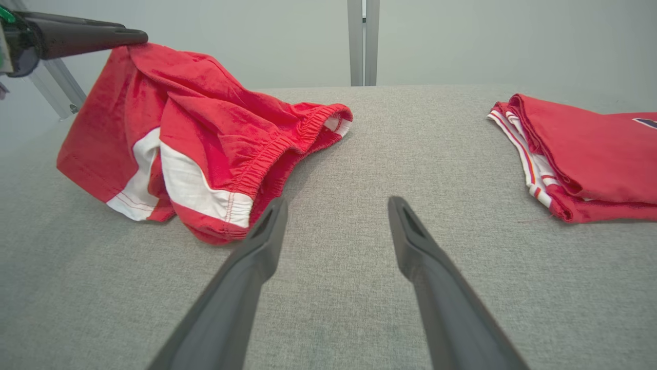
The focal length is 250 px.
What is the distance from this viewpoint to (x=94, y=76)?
2.714 feet

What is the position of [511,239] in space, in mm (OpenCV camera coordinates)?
(145, 44, 196)

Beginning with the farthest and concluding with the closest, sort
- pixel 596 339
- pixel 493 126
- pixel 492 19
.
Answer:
pixel 492 19
pixel 493 126
pixel 596 339

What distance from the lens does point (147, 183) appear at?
9.27 inches

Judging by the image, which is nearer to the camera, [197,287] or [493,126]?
[197,287]

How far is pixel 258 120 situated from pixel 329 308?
0.16m

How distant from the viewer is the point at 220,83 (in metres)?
0.23

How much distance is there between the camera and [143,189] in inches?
9.55

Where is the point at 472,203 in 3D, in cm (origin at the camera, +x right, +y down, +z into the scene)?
(12.8, 1.8, 22.1)

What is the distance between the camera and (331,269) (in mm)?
193

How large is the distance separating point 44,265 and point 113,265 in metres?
0.08

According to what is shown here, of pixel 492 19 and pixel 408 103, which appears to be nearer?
pixel 408 103

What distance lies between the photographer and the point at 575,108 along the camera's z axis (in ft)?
0.92

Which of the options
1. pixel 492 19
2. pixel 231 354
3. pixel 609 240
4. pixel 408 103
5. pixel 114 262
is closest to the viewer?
pixel 231 354

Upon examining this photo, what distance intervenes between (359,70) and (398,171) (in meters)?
0.55

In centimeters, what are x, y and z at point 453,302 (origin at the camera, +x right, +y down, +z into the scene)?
(3.3, 3.1, 6.6)

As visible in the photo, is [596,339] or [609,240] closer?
[596,339]

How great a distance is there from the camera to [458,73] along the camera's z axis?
2.236 feet

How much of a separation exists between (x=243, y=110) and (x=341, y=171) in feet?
0.36

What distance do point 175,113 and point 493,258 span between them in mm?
281

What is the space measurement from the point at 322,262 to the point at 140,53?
245 millimetres

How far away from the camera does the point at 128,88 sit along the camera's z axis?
223 millimetres

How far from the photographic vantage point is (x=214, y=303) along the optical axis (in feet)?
0.21
